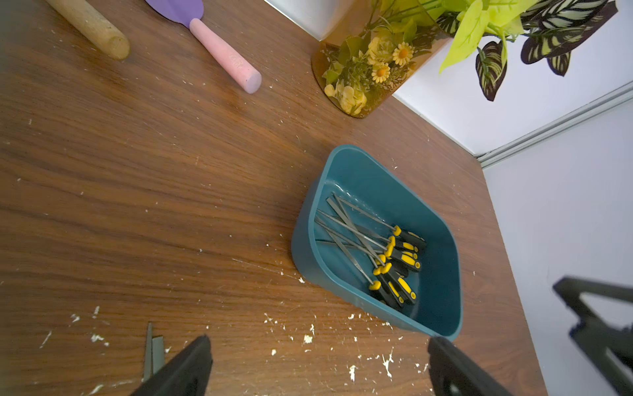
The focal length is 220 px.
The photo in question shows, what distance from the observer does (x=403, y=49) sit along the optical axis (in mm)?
297

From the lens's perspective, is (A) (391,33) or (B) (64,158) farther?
(A) (391,33)

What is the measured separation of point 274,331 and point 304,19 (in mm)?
488

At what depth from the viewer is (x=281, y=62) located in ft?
1.140

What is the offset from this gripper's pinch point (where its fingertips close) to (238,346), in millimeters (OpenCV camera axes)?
(-72, 60, 106)

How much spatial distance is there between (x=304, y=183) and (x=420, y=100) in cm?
43.8

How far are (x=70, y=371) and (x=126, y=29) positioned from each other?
0.293 m

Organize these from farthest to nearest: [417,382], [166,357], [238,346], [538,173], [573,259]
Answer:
1. [538,173]
2. [573,259]
3. [417,382]
4. [238,346]
5. [166,357]

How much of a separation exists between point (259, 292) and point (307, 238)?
0.252ft

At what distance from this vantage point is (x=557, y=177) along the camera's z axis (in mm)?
588

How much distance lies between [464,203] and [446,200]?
9.5 cm

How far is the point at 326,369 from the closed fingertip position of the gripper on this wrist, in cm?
17.8

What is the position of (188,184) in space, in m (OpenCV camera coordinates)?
(-0.128, -0.028, 0.221)

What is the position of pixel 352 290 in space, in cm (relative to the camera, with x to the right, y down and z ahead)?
(3.3, 6.5, 20.6)

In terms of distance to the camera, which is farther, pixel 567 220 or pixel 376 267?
pixel 567 220

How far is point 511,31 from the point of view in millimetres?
240

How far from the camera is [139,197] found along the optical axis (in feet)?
0.641

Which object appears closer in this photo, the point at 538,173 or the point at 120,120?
the point at 120,120

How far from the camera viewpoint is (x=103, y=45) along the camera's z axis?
18.9cm

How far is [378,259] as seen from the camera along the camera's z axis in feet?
1.007

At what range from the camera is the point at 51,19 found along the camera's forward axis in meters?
0.201

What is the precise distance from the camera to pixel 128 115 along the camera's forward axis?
0.211 meters

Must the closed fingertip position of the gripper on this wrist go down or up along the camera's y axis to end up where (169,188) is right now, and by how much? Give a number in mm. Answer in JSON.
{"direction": "up", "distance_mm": 74}

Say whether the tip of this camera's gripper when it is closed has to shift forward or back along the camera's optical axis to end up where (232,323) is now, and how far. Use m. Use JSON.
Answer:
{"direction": "forward", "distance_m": 0.110}

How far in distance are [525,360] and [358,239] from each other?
0.531 metres

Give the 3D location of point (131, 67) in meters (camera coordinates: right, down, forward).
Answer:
(-0.188, -0.140, 0.225)

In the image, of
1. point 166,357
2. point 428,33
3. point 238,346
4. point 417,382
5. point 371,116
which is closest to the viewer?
point 166,357
